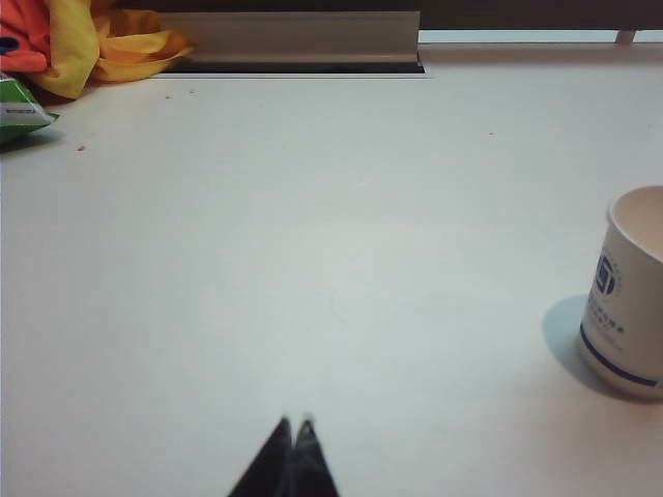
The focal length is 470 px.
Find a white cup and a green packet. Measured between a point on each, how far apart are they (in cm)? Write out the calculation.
White cup: at (629, 295), depth ≈ 20.6 cm
Green packet: at (19, 113), depth ≈ 45.1 cm
Offset in the image plane ≈ 45.9 cm
Depth offset = 45.1 − 20.6 = 24.5 cm
Total distance = √(offset in the image plane² + depth offset²) = √(45.9² + 24.5²) = 52.0 cm
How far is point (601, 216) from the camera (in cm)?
35.7
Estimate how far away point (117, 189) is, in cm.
39.9
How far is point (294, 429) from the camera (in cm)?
22.3
